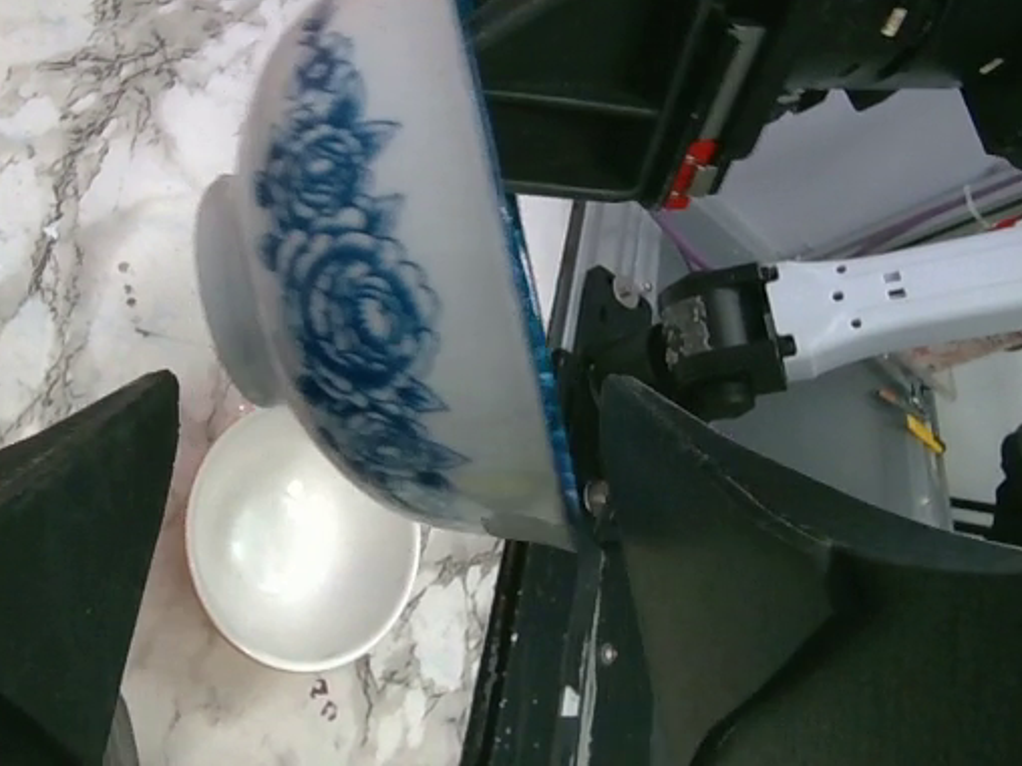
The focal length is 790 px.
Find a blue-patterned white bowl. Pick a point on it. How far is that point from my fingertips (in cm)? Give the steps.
Where the fingertips would meet: at (387, 393), depth ≈ 14.9 cm
Blue-patterned white bowl: at (369, 298), depth ≈ 10.7 cm
Forward = object depth − fingertip depth = 10.7 − 14.9 = -4.2 cm
Right of the fingertips ≈ -0.1 cm
Down from the fingertips ≈ -1.8 cm
Straight-line distance = √(forward² + right² + down²) = √((-4.2)² + (-0.1)² + (-1.8)²) = 4.6 cm
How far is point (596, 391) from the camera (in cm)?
56.4
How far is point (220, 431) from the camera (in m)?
0.40
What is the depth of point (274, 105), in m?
0.12
